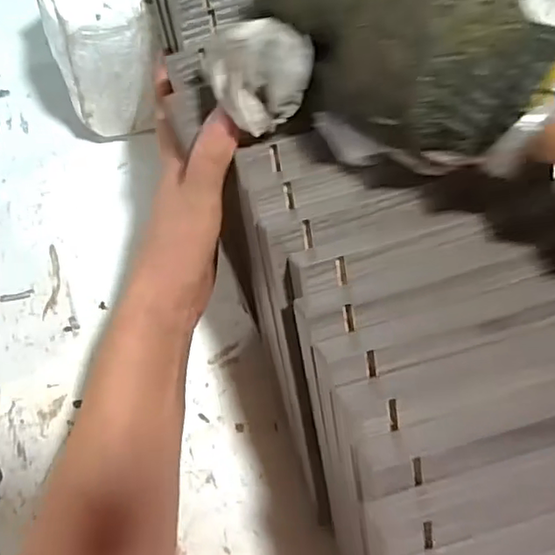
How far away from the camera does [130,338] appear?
296mm

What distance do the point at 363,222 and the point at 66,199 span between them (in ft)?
0.813

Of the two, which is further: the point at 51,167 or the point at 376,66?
the point at 51,167

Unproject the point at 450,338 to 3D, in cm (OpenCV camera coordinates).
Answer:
(7.2, 2.5, 26.8)

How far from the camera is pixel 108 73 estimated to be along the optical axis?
1.213 feet

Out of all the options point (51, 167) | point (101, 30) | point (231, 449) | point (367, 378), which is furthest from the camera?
point (51, 167)

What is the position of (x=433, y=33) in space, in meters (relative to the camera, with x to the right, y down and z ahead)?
(0.058, -0.094, 0.226)

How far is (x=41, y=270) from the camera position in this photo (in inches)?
15.74

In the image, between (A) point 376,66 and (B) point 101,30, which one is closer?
(A) point 376,66

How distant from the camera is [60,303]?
0.394 m

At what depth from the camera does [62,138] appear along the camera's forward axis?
0.436 m

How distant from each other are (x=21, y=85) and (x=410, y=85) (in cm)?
35.3

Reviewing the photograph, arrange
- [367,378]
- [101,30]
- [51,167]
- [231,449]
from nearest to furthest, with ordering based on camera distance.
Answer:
[367,378]
[101,30]
[231,449]
[51,167]

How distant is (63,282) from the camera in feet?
1.308

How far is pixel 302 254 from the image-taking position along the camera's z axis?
27.5 cm

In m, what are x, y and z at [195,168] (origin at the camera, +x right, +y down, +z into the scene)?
(-0.042, -0.055, 0.284)

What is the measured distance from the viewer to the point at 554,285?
0.919ft

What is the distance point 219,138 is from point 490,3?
125mm

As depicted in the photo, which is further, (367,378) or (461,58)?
(367,378)

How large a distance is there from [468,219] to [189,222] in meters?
0.130

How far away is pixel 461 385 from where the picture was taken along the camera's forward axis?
0.263m

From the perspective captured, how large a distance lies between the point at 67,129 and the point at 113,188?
0.228 ft

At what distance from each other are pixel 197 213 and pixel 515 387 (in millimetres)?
160
